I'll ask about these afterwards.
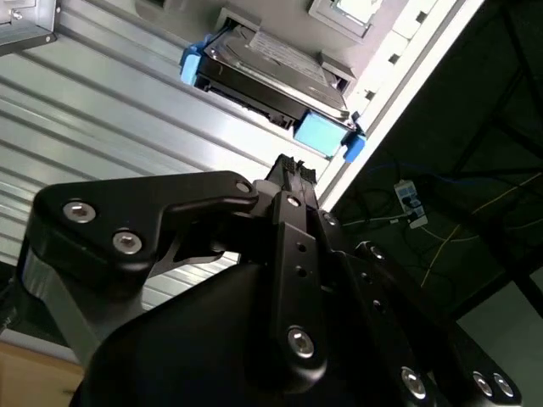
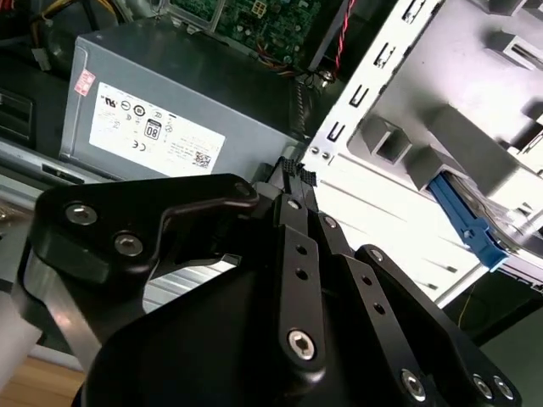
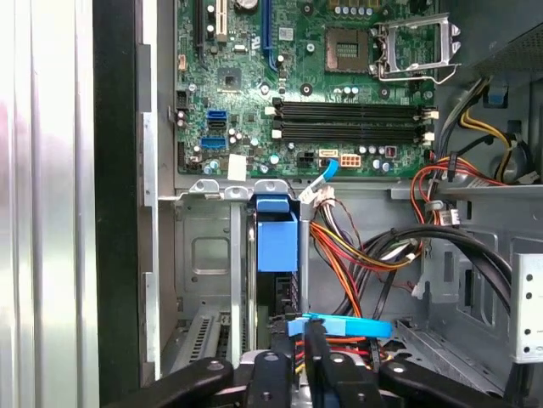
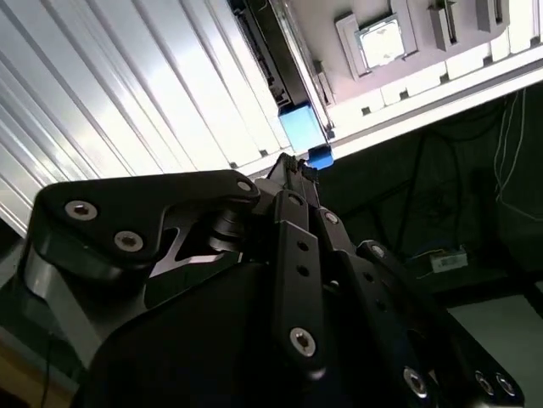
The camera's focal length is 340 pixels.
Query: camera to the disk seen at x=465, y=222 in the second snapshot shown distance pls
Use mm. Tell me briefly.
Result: Close to 281 millimeters.
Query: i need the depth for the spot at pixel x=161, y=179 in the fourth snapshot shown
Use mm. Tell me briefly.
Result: About 96 millimeters from the camera.
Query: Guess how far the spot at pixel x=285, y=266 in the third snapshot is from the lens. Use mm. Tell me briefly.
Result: I'd say 177 millimeters.
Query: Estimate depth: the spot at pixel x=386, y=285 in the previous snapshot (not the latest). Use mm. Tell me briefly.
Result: Somewhere near 330 millimeters.
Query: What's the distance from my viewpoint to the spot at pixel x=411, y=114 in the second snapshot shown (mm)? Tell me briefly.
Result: It's 344 millimeters away.
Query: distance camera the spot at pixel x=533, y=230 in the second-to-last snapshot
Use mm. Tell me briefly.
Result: Estimated at 210 millimeters.
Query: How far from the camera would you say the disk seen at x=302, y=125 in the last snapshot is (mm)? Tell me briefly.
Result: Approximately 199 millimeters.
